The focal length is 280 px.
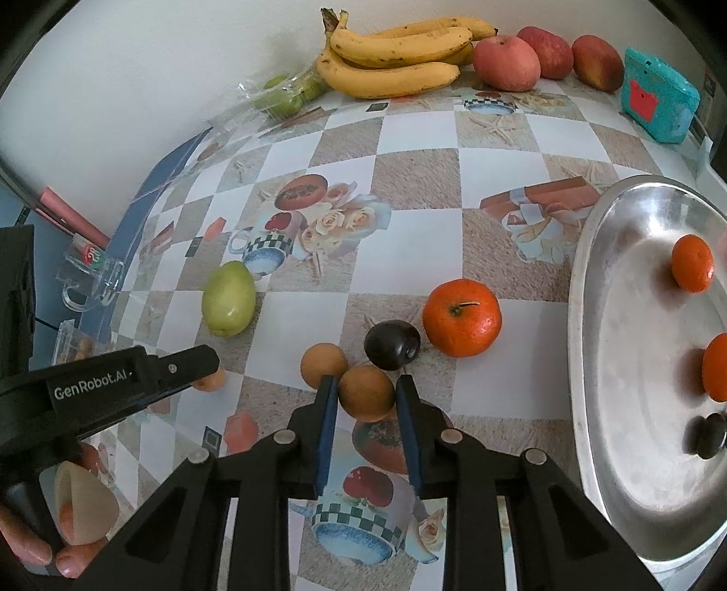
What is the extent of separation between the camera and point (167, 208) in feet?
1.075

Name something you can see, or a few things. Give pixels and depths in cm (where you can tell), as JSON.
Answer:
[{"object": "orange tangerine", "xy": [462, 324], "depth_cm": 11.4}, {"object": "dark plum", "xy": [393, 343], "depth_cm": 12.5}, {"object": "steel tray", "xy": [591, 317], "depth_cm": 10.6}, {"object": "teal box", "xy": [658, 103]}]

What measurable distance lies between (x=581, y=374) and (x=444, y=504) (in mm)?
87

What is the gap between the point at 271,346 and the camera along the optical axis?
17.5cm

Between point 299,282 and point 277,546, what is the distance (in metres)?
0.164

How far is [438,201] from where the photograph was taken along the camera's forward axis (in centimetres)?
17.6

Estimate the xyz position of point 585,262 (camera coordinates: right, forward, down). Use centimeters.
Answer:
(10.1, 9.9, -1.7)

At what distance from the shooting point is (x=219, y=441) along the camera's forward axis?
0.514 feet

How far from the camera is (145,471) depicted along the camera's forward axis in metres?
0.170

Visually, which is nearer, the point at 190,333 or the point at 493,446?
the point at 493,446

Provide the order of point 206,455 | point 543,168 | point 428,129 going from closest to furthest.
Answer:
point 206,455, point 543,168, point 428,129

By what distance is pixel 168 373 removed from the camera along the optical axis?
0.381ft

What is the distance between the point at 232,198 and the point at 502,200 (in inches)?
10.16

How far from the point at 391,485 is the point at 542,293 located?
128mm

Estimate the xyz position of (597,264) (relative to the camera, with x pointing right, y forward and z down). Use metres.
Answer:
(0.120, 0.108, -0.018)

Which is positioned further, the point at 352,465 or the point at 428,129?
the point at 428,129

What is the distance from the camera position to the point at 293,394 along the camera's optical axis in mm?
156

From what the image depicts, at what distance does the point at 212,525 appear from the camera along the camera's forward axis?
0.045m
